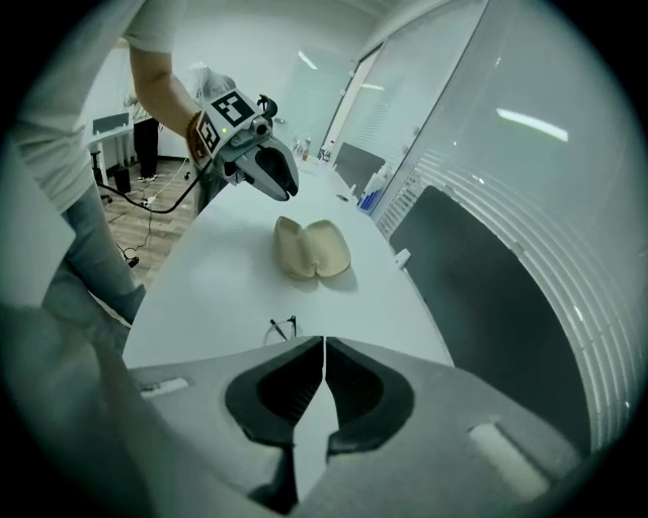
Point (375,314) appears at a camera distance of 30.0 centimetres.
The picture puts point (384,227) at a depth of 62.8 centimetres.
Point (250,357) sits 6.9 centimetres from the camera.
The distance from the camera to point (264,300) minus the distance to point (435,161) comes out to -17.3 centimetres.
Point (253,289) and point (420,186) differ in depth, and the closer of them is point (253,289).
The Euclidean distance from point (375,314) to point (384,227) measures 44.0 centimetres.
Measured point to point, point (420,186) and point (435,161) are 10.6 centimetres apart.
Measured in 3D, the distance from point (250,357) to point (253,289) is 18.8 centimetres.
